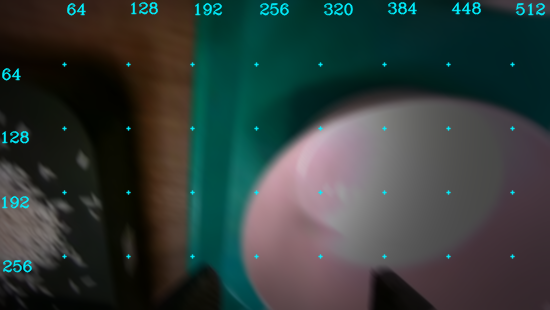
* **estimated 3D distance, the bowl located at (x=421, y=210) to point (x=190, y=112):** 11 cm.
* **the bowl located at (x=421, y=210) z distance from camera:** 15 cm.
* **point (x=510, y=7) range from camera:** 11 cm.
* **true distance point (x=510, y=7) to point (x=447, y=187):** 7 cm.
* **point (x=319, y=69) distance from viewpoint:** 15 cm.
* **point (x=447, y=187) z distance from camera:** 15 cm.
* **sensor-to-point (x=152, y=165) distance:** 18 cm.
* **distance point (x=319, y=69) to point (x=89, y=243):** 16 cm.
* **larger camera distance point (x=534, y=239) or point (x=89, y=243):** Point (x=89, y=243).
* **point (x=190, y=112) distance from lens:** 17 cm.
